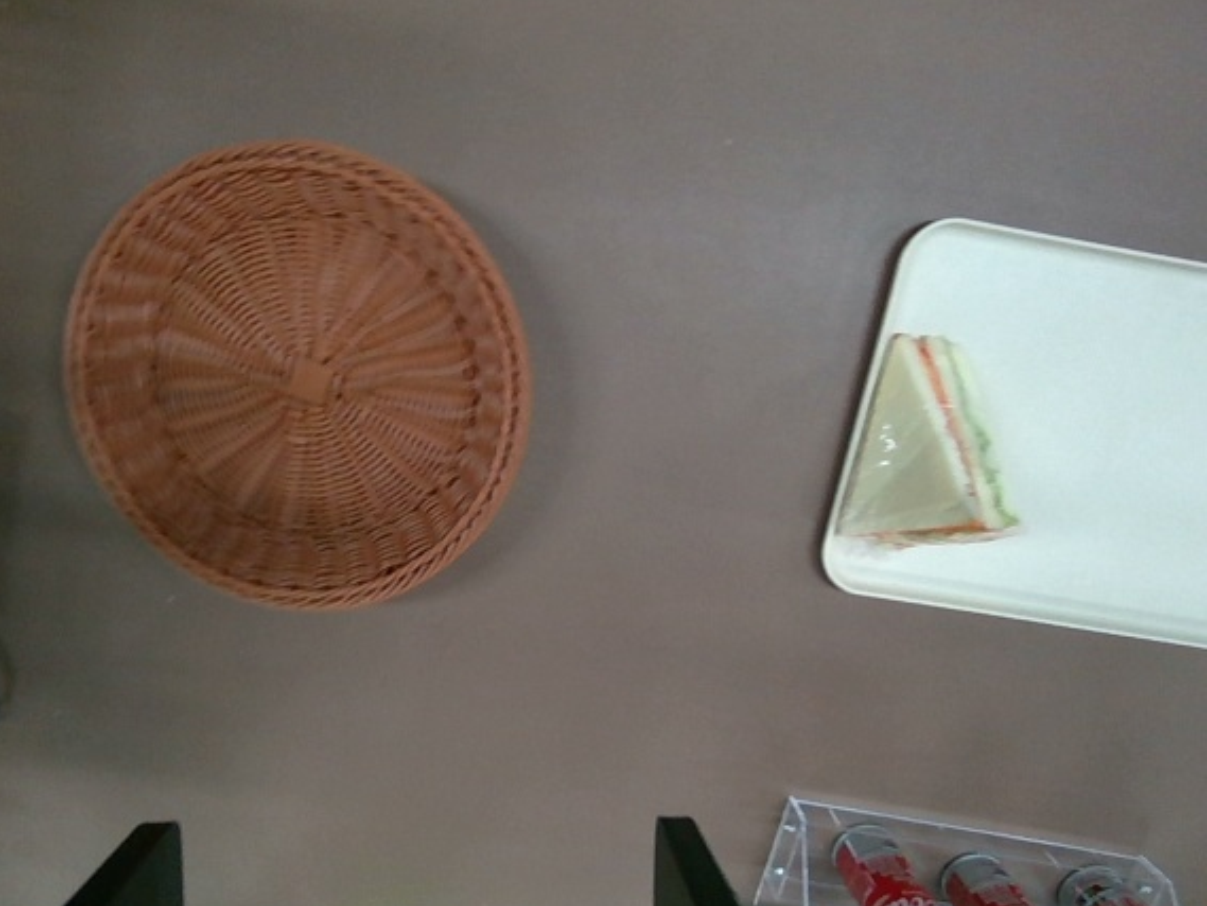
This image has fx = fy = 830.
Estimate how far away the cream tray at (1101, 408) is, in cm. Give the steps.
True size ≈ 26.8 cm
Edges: (1010, 618), (1069, 241)
Size in the image = √((1069 − 1010)² + (618 − 241)²) = 382 px
Depth = focal length × true size ÷ size in the image = 830 × 26.8 ÷ 382 = 58.2 cm
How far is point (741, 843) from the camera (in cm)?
66.2
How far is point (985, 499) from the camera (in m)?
0.49
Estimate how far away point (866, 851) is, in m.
0.64
